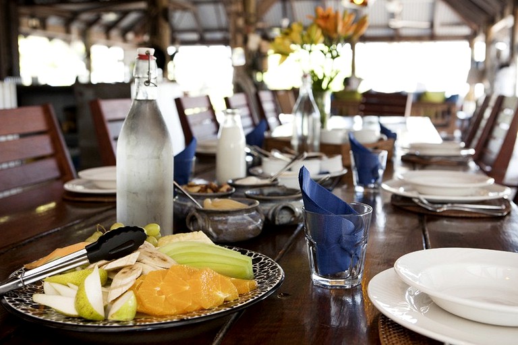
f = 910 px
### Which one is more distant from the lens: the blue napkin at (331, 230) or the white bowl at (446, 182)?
white bowl

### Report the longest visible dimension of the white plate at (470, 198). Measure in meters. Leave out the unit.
0.27

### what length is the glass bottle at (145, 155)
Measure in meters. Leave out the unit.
0.28

